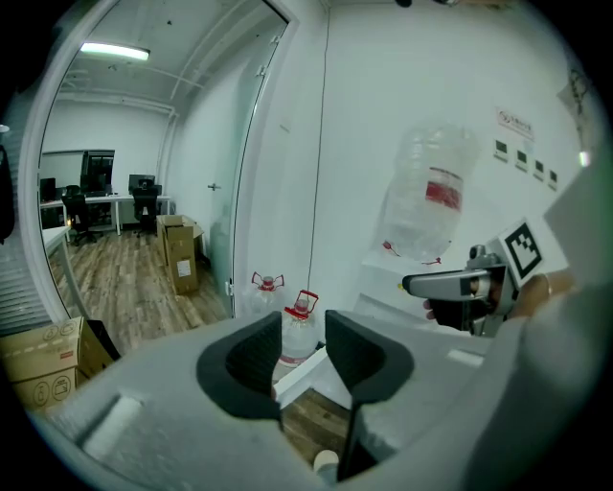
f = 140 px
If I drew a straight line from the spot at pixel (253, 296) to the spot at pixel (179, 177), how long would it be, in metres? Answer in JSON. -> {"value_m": 3.082}
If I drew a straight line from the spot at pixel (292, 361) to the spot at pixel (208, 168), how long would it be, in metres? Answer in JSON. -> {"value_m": 2.033}
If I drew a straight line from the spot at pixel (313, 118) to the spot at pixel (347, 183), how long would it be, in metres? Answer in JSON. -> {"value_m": 0.477}
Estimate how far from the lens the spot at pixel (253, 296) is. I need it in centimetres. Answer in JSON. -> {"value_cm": 79.8}
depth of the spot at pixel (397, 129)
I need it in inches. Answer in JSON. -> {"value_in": 20.0}
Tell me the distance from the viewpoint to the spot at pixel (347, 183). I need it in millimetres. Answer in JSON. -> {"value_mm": 676}
